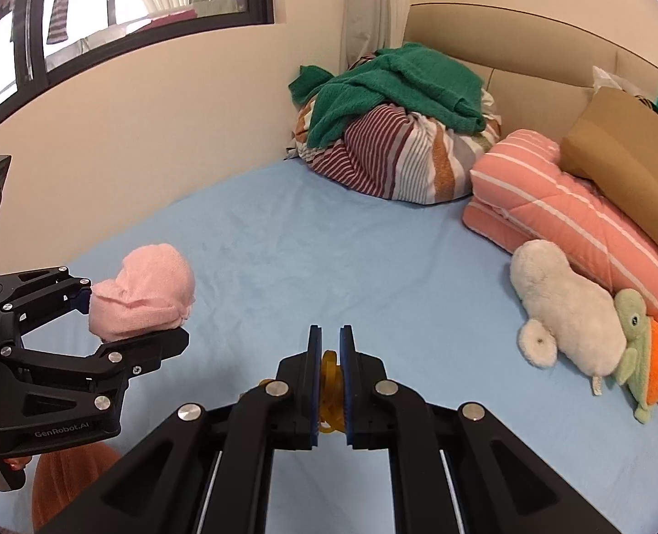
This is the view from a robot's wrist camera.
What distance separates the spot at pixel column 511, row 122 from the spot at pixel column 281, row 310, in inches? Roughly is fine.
36 inches.
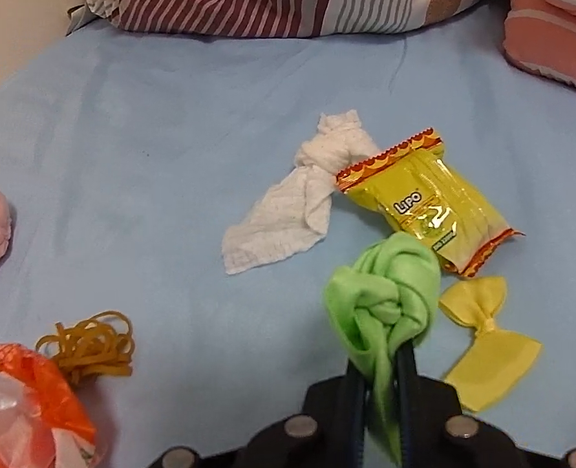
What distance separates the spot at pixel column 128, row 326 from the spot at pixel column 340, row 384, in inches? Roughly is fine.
5 inches.
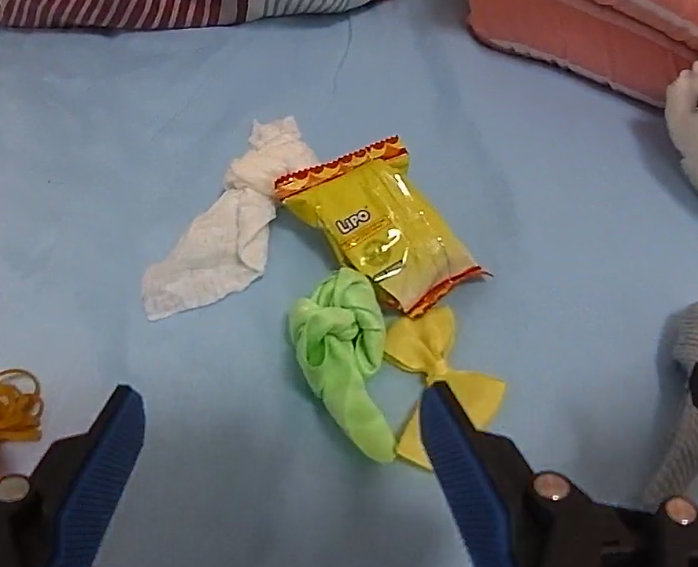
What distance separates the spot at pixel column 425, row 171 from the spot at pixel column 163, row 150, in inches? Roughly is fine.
6 inches.
